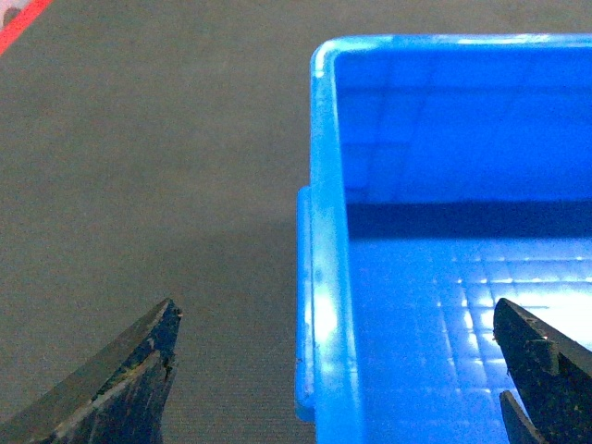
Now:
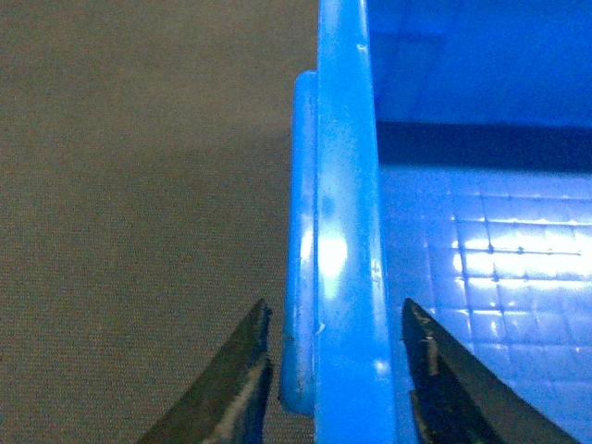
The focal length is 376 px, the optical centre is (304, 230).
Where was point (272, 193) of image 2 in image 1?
[284, 266]
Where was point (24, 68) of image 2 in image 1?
[87, 176]
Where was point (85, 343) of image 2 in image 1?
hidden
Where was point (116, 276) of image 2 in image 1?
hidden
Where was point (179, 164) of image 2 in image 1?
[209, 245]
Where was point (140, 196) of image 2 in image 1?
[178, 273]
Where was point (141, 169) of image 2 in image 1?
[179, 251]
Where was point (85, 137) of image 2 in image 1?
[134, 227]
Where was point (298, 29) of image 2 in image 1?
[299, 133]
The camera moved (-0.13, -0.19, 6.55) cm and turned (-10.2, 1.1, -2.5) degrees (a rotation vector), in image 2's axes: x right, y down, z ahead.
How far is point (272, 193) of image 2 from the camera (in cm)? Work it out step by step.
Match in image 1: (284, 266)
Lens distortion: small
Corrected for the turn = (284, 266) rotated by (10.2, -1.1, 2.5) degrees = (277, 198)
Shift in x = 277 - 272 = 5 px, too small to triangulate
Depth ≈ 26.8 cm
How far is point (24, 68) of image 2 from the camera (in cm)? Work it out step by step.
Match in image 1: (87, 176)
Lens distortion: small
Corrected for the turn = (87, 176) rotated by (10.2, -1.1, 2.5) degrees = (71, 94)
Shift in x = 71 - 24 = 47 px
Pixels from centre = 71 - 304 = -233 px
Depth = (focal length * move right - pixels from centre * move ahead) / shift = (376 * (-0.13) - (-233) * 6.55) / 47 = (-48.88 - (-1526.15)) / 47 = 1477.27 / 47 = 31.4 cm
